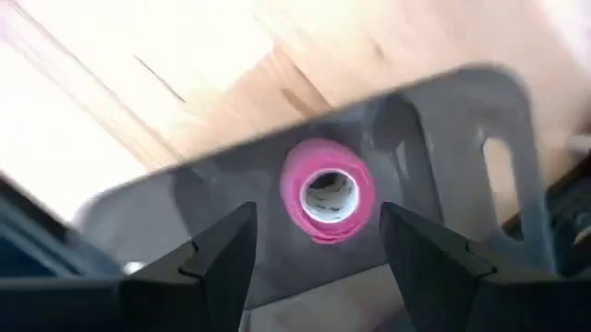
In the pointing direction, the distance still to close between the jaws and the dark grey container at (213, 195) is 0.098 m.
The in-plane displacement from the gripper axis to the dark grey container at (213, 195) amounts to 0.068 m left and 0.039 m down.
